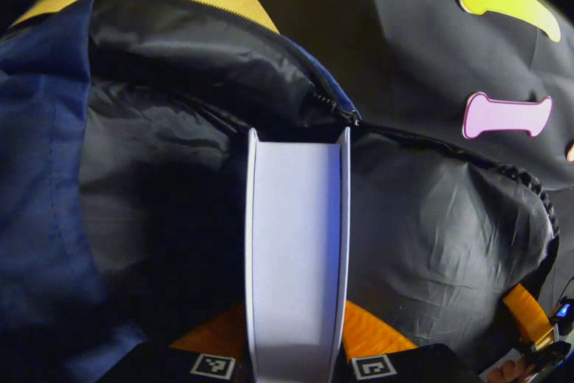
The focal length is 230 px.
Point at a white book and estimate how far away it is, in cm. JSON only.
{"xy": [295, 242], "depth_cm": 9.0}
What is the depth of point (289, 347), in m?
0.085
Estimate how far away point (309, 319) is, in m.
0.087
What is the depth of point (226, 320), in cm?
10.1
